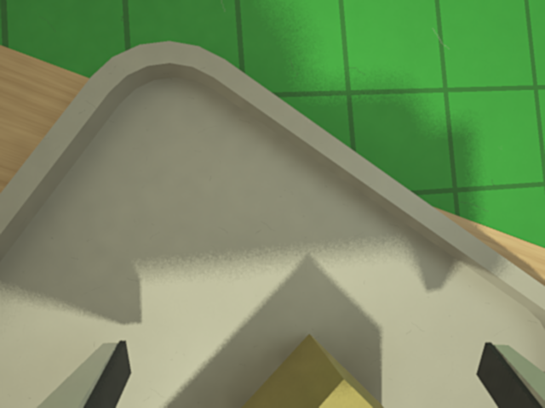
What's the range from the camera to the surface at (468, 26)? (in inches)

5.4 in

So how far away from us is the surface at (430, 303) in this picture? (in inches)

4.9 in

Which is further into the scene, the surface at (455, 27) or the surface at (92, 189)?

the surface at (455, 27)

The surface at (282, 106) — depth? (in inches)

4.4 in

